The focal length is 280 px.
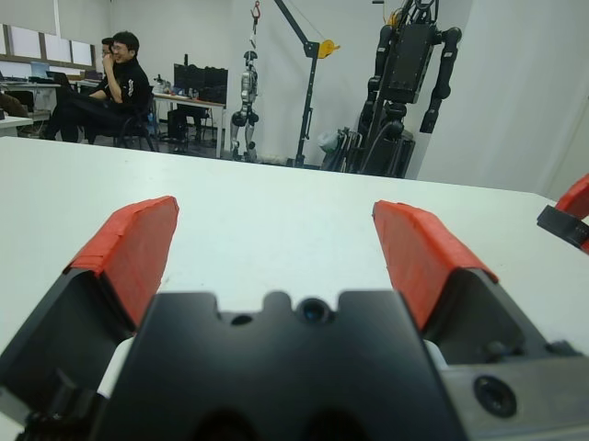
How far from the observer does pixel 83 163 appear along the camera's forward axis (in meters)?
0.536

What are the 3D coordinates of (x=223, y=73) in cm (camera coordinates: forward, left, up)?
(303.3, 59.0, 172.5)

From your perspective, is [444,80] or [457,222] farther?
[444,80]

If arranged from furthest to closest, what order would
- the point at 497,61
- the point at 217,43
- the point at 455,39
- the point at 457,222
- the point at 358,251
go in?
the point at 217,43
the point at 497,61
the point at 455,39
the point at 457,222
the point at 358,251

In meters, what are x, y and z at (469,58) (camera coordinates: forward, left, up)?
(2.117, -1.496, 1.342)

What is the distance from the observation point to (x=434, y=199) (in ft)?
2.055

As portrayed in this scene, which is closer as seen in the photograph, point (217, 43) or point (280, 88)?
point (280, 88)

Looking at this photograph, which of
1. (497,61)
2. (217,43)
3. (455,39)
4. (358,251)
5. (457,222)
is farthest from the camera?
(217,43)

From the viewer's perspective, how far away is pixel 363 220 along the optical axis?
445mm

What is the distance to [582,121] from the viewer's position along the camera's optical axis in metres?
2.236

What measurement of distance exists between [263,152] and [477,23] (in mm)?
1952

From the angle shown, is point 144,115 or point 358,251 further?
point 144,115

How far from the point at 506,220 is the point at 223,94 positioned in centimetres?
309.7

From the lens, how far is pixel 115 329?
79 mm

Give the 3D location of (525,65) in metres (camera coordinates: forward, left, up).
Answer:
(2.112, -1.954, 1.305)

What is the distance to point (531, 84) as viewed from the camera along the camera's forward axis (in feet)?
7.094

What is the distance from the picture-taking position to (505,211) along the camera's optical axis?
2.014ft

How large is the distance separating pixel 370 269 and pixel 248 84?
2175mm

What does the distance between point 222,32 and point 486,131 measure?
306.4cm

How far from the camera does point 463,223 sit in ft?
1.637

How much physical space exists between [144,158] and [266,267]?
50.1cm

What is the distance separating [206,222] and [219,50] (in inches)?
150.33

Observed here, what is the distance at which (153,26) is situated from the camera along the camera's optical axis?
10.896ft
